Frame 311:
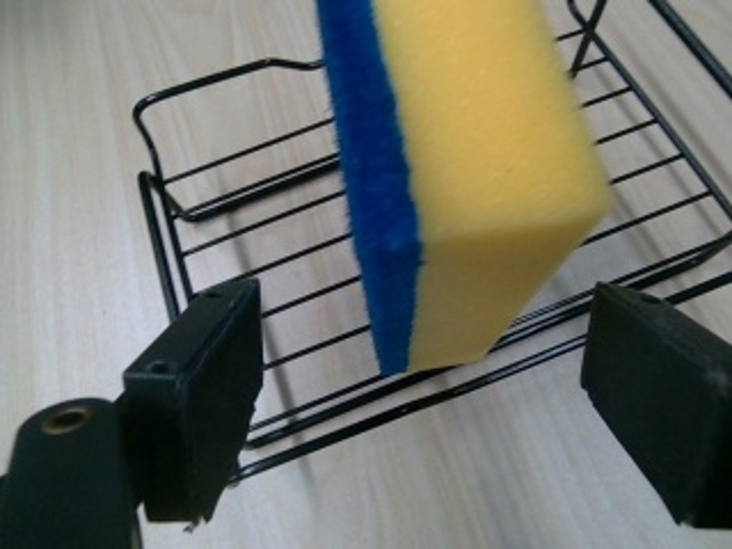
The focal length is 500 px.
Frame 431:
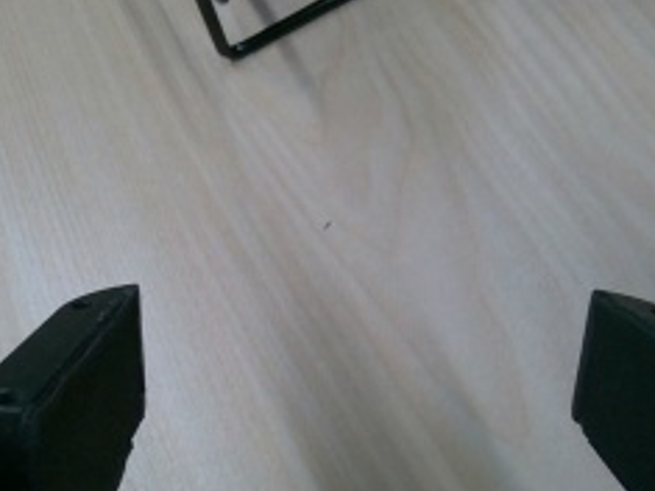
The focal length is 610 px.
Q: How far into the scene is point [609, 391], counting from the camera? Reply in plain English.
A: 0.090 m, roughly.
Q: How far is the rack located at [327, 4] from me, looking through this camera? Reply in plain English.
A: 0.192 m, roughly.
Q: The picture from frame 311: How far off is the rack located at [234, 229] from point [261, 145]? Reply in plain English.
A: Approximately 0.047 m.
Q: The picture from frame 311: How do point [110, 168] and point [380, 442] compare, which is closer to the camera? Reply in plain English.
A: The closer one is point [380, 442].
